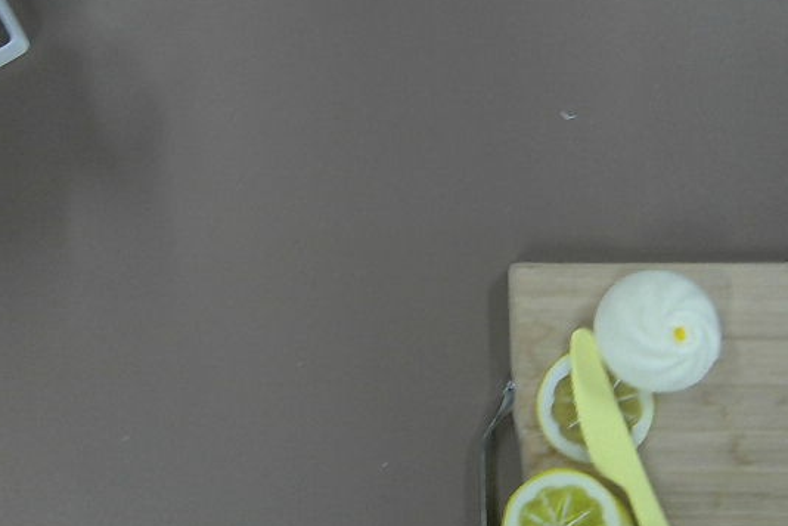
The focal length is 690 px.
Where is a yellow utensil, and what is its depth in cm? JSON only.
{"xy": [613, 451], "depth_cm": 34.0}
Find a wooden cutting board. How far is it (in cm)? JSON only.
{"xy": [757, 454], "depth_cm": 35.0}
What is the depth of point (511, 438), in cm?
36.5
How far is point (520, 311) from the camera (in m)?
0.354
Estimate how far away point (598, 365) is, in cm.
34.4
